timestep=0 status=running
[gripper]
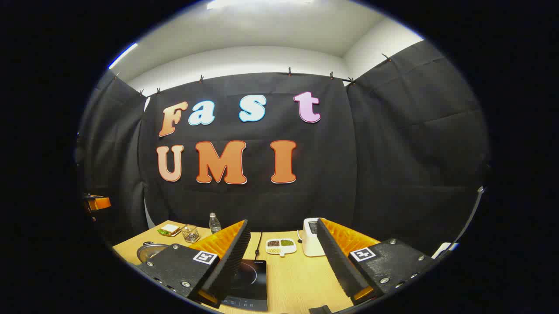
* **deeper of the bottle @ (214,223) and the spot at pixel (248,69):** spot at pixel (248,69)
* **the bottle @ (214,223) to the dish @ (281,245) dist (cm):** 35.9
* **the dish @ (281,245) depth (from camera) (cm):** 58.1
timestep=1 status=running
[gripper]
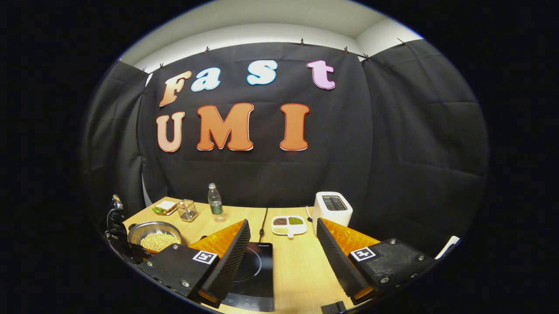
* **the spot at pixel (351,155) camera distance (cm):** 76.6
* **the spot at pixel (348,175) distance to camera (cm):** 78.0
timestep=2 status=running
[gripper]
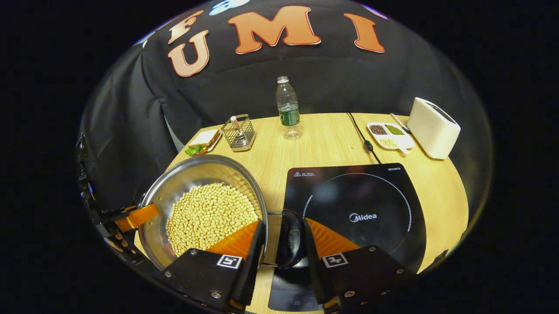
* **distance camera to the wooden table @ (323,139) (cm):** 33.6
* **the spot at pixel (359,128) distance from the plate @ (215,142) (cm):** 45.0
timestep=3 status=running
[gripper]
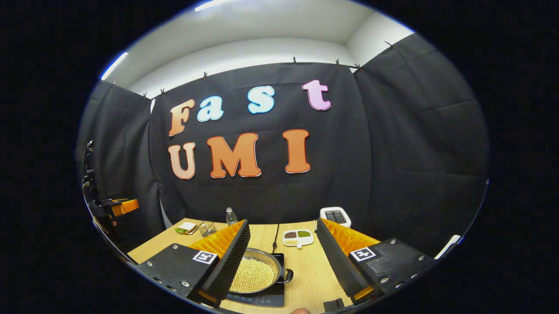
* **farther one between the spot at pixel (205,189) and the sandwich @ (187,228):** spot at pixel (205,189)
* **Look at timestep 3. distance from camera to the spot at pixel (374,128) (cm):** 82.4
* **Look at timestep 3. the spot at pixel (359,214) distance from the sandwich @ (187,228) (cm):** 118.2
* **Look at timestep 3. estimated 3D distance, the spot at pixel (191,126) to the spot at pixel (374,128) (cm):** 129.5
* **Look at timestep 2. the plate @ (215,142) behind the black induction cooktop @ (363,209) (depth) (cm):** 26.1
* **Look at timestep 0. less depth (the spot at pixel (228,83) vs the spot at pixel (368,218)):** spot at pixel (368,218)
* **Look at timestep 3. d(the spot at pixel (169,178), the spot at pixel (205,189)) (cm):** 31.4
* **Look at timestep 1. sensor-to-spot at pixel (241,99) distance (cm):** 71.1
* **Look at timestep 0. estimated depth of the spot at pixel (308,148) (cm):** 86.5
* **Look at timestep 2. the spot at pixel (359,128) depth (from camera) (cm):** 35.0
